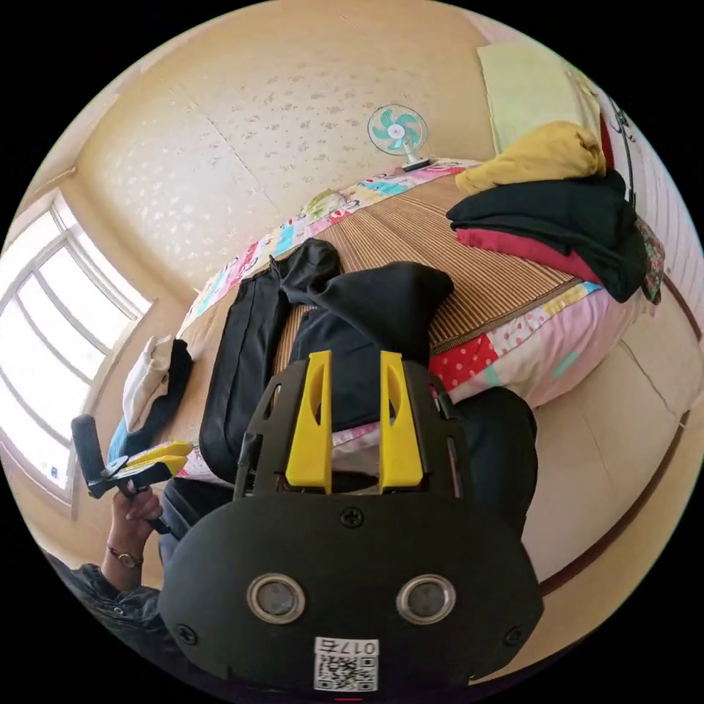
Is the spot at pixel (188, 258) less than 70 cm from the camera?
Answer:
No
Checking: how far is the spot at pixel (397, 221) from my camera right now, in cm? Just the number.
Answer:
62.1
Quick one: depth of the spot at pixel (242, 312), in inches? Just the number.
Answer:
27.0
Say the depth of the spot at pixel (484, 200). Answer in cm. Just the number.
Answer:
30.7
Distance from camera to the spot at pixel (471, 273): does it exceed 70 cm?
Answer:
No
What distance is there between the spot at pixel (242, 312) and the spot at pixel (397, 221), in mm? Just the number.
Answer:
652
